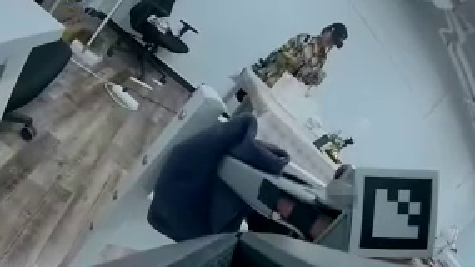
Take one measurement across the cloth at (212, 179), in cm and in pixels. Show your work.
Actual span ≈ 9.2 cm
Endpoints: (172, 148), (245, 204)
Apparent span = √((245 - 172)² + (204 - 148)²) = 92 px
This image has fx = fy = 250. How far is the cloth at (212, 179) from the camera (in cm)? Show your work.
Depth = focal length · actual span / apparent span = 250 · 9.2 / 92 = 25.0 cm
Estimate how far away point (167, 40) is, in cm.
218.5
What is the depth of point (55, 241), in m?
0.723
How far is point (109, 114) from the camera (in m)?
1.504
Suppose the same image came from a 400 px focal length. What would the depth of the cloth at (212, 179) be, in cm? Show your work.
Depth = focal length · actual span / apparent span = 400 · 9.2 / 92 = 40.0 cm
